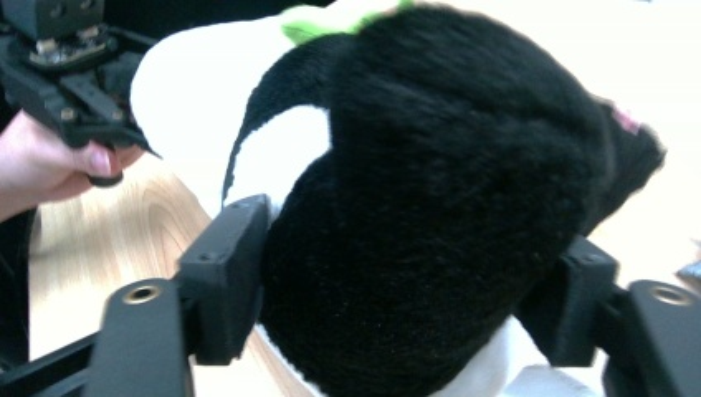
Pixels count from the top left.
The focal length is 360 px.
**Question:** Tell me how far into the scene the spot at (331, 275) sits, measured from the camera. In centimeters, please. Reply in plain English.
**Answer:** In this image, the depth of the spot at (331, 275) is roughly 8.6 centimetres.

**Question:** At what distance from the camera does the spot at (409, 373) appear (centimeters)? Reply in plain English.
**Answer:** In this image, the depth of the spot at (409, 373) is roughly 9.1 centimetres.

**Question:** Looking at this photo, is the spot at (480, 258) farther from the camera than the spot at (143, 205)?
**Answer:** No.

